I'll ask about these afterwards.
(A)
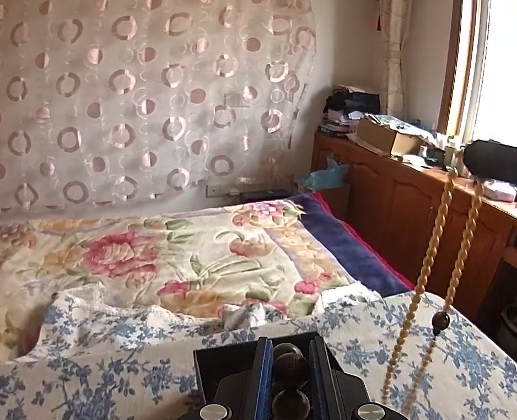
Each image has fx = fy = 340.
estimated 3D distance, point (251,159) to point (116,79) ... 1.0 metres.
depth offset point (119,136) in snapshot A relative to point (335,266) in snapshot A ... 0.7 metres.
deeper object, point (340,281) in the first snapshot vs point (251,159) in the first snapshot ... Point (251,159) in the first snapshot.
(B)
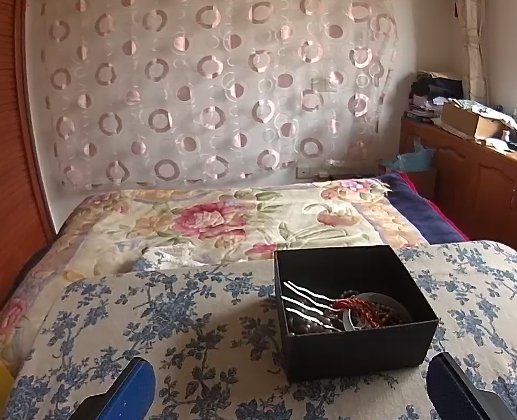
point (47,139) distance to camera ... 1.9 metres.
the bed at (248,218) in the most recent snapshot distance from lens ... 1.2 metres.
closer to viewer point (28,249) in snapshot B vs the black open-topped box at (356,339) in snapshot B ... The black open-topped box at (356,339) in snapshot B.
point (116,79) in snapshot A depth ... 1.7 metres.
